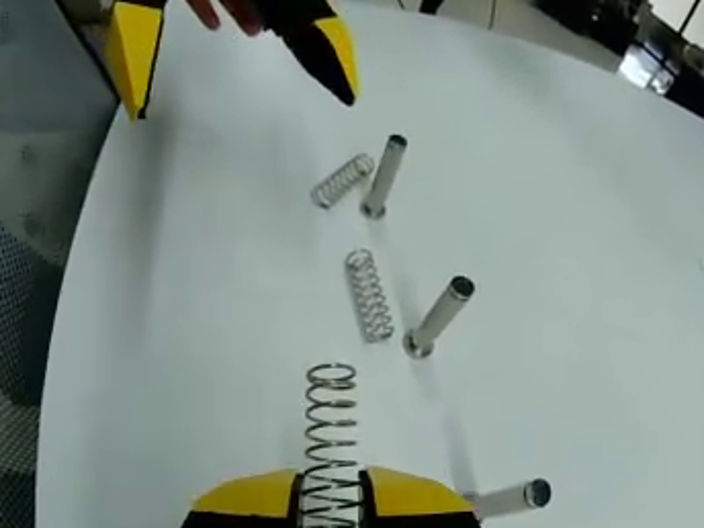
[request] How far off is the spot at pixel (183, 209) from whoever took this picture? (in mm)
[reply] 249 millimetres
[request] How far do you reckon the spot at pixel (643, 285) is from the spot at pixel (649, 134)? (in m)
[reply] 0.396 metres
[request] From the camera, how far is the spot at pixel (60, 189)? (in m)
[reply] 0.238 metres
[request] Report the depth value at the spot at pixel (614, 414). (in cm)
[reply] 22.9 centimetres
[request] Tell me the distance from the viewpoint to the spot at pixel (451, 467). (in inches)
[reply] 7.5 inches
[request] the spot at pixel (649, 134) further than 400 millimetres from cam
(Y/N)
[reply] Y
